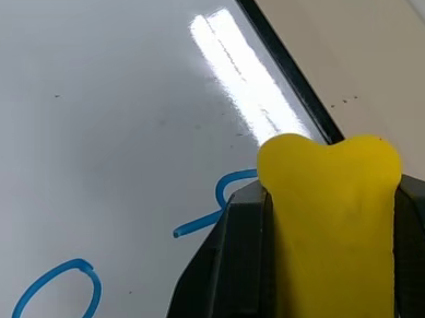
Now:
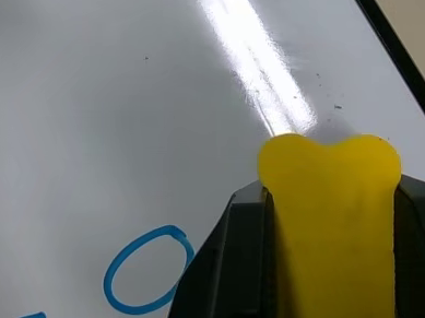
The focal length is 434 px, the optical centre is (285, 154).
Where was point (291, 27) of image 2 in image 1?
[194, 65]
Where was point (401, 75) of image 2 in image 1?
[299, 106]
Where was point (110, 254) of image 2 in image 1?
[19, 290]
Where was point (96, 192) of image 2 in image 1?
[6, 230]
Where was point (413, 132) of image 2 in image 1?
hidden
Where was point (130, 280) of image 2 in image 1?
[38, 315]
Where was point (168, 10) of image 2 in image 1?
[78, 53]
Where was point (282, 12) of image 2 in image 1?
[186, 51]
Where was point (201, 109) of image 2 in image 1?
[109, 146]
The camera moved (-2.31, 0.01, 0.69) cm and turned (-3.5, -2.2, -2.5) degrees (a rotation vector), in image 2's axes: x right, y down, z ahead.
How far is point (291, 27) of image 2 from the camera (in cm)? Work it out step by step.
Match in image 1: (194, 65)
Lens distortion: small
Corrected for the turn = (194, 65) rotated by (3.5, 2.2, 2.5) degrees = (215, 34)
Parallax in x = 215 - 291 = -76 px
Pixels from centre = 215 - 285 = -70 px
Depth = (focal length * move right - pixels from centre * move ahead) / parallax = (434 * (-2.31) - (-70) * 0.69) / (-76) = (-1002.54 - (-48.3)) / (-76) = -954.24 / (-76) = 12.6 cm
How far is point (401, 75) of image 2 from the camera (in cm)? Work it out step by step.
Match in image 1: (299, 106)
Lens distortion: small
Corrected for the turn = (299, 106) rotated by (3.5, 2.2, 2.5) degrees = (319, 80)
Parallax in x = 319 - 401 = -82 px
Pixels from centre = 319 - 285 = 34 px
Depth = (focal length * move right - pixels from centre * move ahead) / parallax = (434 * (-2.31) - 34 * 0.69) / (-82) = (-1002.54 - 23.46) / (-82) = -1026 / (-82) = 12.5 cm
